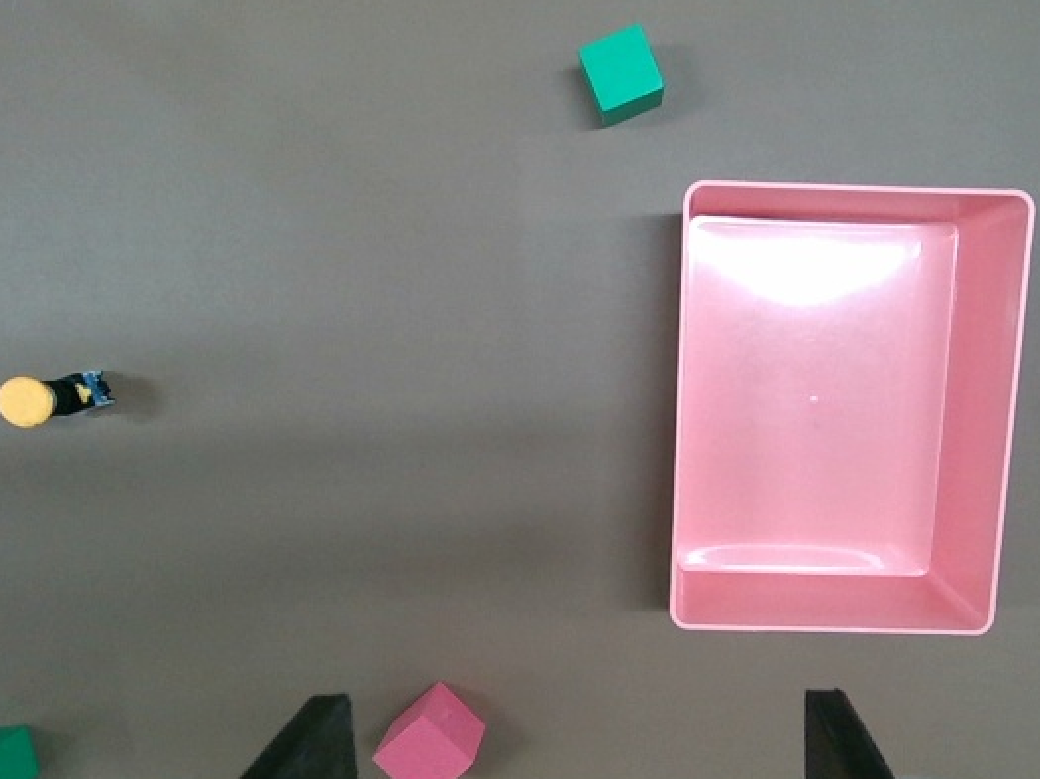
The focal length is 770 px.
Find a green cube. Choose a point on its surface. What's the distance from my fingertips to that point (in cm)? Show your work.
Where the fingertips would meet: at (580, 702), depth ≈ 16.4 cm
Green cube: at (619, 64), depth ≈ 56.4 cm
Forward = object depth − fingertip depth = 56.4 − 16.4 = 40.0 cm
Right of the fingertips ≈ 0.2 cm
Down from the fingertips ≈ -32.5 cm
Distance = √(forward² + right² + down²) = √(40.0² + 0.2² + (-32.5)²) = 51.5 cm
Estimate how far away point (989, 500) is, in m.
0.576
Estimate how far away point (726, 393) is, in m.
0.642
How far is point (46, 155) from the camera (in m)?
0.619
